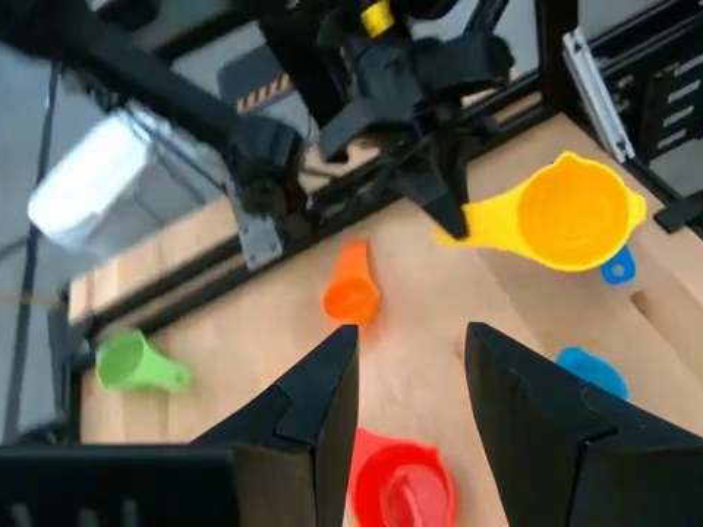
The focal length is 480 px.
(1) Looking at this photo, what's the depth of the spot at pixel (551, 413)? Tell me briefly.
Solution: 6.5 cm, roughly.
(2) At what distance from the camera does the spot at pixel (280, 426) appear? Tell me briefly.
Solution: Somewhere near 6.2 cm.
(3) Which has more distance from the camera: the spot at pixel (71, 144) or the spot at pixel (141, 172)? Tell me briefly.
Solution: Farther: the spot at pixel (71, 144)
(4) what depth is the spot at pixel (561, 239) at
Tell me briefly.
Solution: About 32.3 cm from the camera.
(5) At what distance from the camera does the spot at pixel (536, 204) appear? Answer in a sentence.
Solution: It's about 32.2 cm away.
(6) How far away from the viewer does the spot at pixel (479, 226) sit? Tell me briefly.
Solution: Roughly 34.1 cm.
